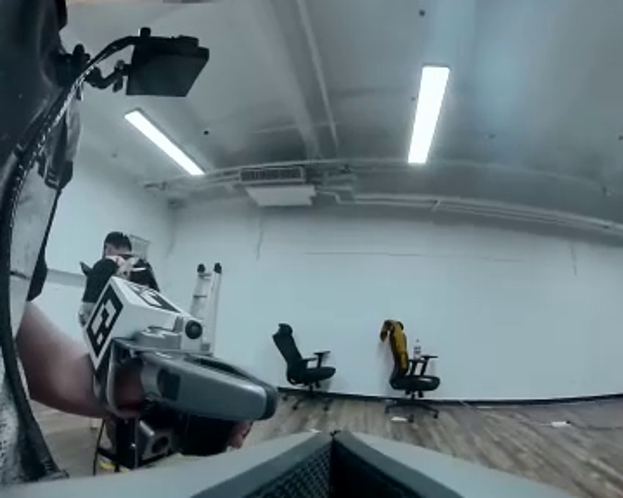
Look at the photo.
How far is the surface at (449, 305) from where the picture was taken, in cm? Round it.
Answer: roughly 330 cm
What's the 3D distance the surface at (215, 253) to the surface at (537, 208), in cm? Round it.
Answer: roughly 526 cm
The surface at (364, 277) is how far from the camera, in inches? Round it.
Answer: roughly 146 in
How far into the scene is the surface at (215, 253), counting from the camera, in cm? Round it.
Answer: roughly 448 cm
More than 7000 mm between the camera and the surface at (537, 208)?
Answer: no
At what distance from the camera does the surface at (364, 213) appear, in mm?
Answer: roughly 4019 mm
